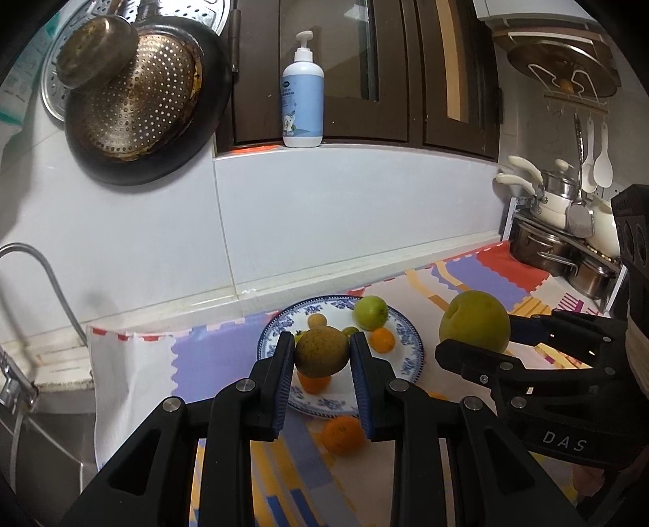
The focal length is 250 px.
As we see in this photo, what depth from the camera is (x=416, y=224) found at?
45.1 cm

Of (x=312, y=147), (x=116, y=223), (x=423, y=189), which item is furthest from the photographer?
(x=423, y=189)

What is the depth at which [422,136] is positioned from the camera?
1.450ft

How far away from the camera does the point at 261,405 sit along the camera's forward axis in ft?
0.233

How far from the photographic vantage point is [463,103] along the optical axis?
0.441 meters

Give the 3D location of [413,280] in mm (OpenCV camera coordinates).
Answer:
(176, 9, 458)

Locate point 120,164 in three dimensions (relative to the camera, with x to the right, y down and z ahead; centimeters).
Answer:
(-22.4, -12.3, 18.8)

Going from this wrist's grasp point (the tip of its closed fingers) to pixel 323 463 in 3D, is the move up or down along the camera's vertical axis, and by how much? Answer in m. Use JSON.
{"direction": "down", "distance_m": 0.144}

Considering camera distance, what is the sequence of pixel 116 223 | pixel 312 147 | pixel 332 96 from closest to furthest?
pixel 116 223, pixel 312 147, pixel 332 96

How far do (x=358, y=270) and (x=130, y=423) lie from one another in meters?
0.422

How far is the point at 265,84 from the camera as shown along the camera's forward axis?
29.3 cm

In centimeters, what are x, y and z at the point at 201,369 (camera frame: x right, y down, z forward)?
(-15.9, 12.5, 28.7)

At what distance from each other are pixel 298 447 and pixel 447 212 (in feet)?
1.641

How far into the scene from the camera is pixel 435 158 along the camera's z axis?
15.61 inches

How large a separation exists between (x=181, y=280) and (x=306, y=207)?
8.26 inches

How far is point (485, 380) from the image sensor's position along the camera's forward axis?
9.3 centimetres

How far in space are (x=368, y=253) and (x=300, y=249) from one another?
0.420ft

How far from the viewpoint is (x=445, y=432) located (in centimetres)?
6.1

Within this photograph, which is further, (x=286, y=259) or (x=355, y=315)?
(x=286, y=259)

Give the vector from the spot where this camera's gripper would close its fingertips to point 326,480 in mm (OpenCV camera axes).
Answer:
(5, 154, 42)

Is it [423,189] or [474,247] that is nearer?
[423,189]

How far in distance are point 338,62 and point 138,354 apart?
58.2 cm

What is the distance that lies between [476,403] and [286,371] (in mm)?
70

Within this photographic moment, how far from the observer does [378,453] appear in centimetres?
19.5

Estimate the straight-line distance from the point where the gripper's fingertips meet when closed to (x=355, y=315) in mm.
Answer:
222

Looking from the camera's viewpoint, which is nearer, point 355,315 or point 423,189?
point 355,315

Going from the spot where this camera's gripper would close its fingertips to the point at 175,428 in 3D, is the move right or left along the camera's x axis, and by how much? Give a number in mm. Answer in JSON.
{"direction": "left", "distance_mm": 42}
